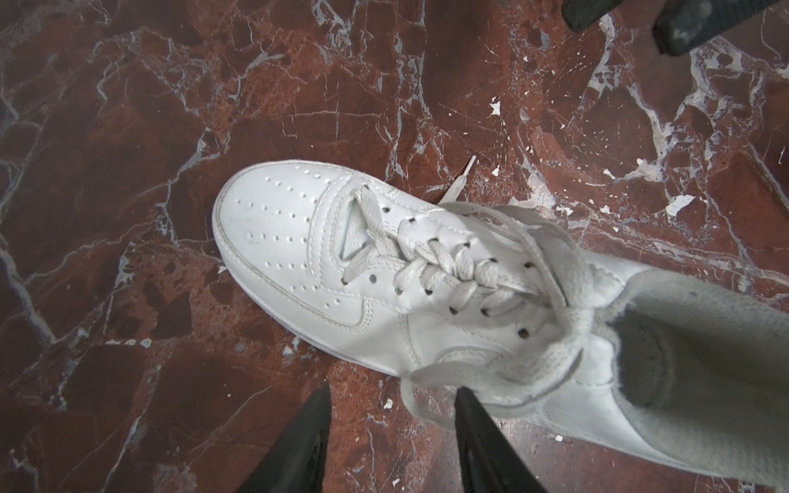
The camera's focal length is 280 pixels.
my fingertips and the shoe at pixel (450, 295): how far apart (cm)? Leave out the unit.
4.4
